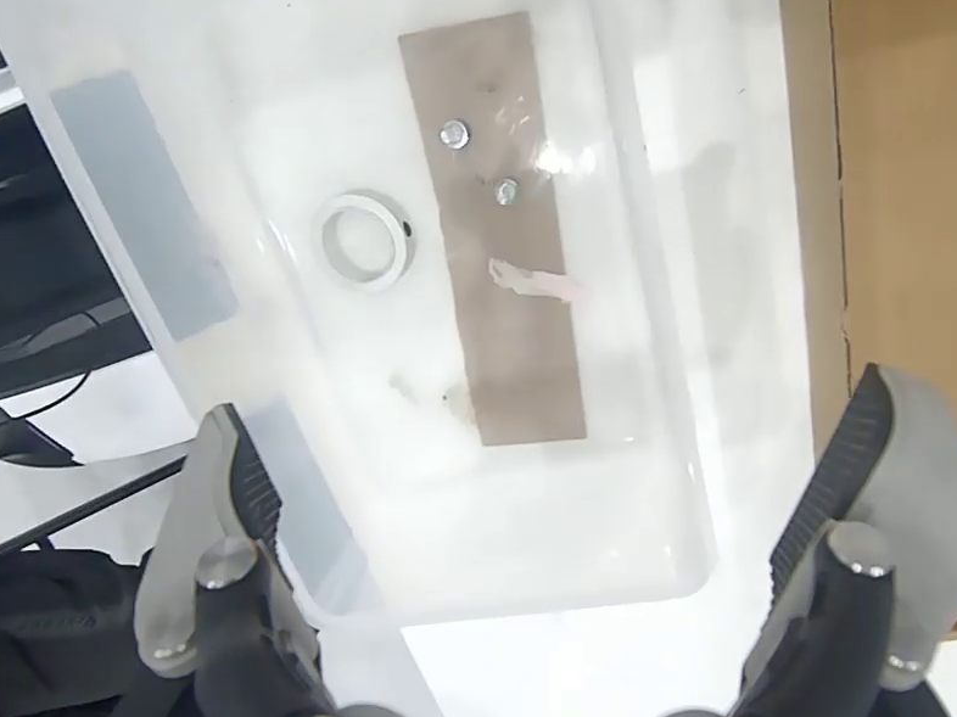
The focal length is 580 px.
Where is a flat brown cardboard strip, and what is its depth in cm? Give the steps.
Position in the image: (505, 304)
Edges: (463, 23), (543, 440)
Apparent span = √((543 - 463)² + (440 - 23)²) = 425 px
Physical span ≈ 21.4 cm
Depth = focal length · physical span / apparent span = 580 · 21.4 / 425 = 29.2 cm
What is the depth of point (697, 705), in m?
0.428
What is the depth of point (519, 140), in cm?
27.1
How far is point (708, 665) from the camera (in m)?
0.409
